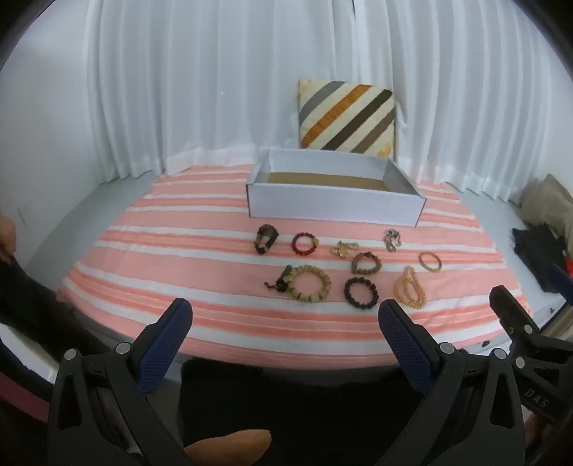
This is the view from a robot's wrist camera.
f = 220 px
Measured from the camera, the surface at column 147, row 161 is 84.4 cm away.
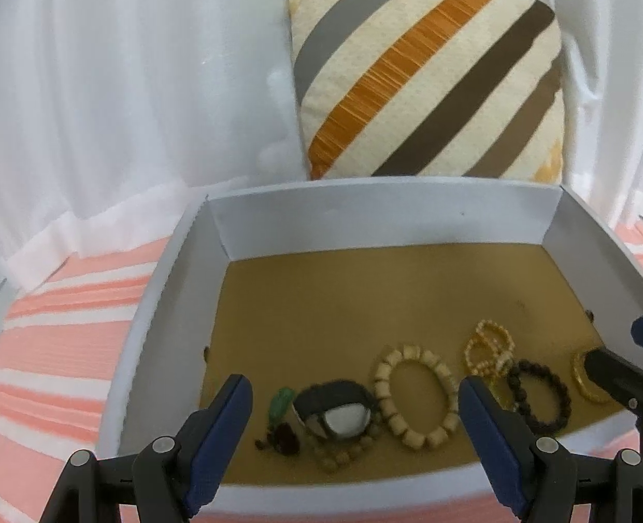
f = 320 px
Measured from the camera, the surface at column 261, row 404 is 25.5 cm away.
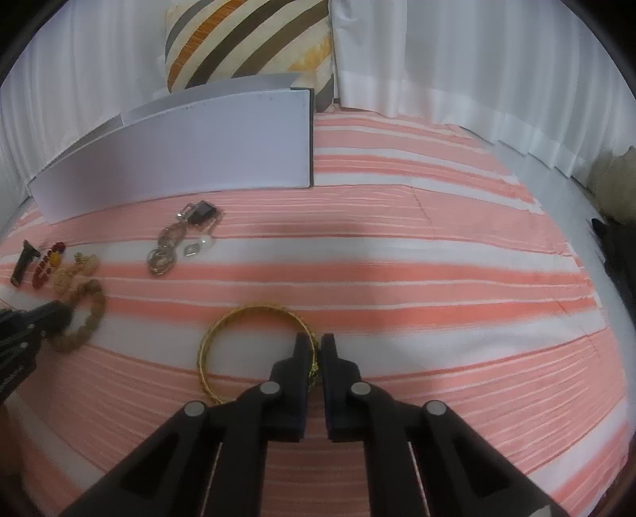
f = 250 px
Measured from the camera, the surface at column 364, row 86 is 40.8 cm away.
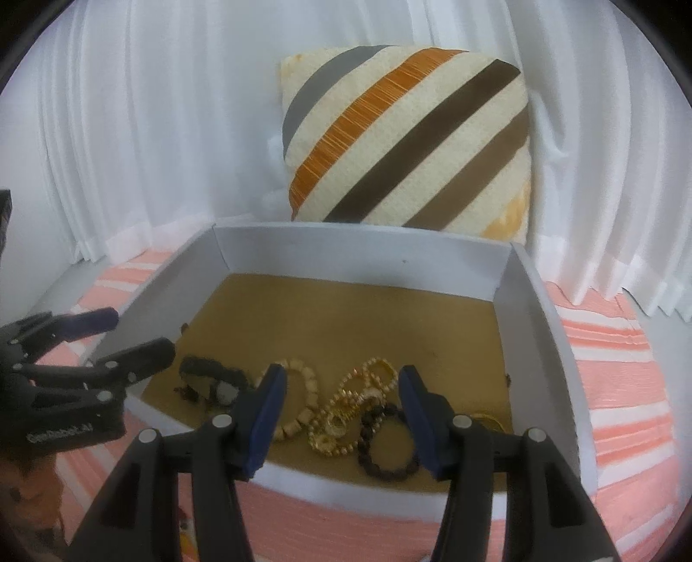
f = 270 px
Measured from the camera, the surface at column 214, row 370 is 23.2 cm away.
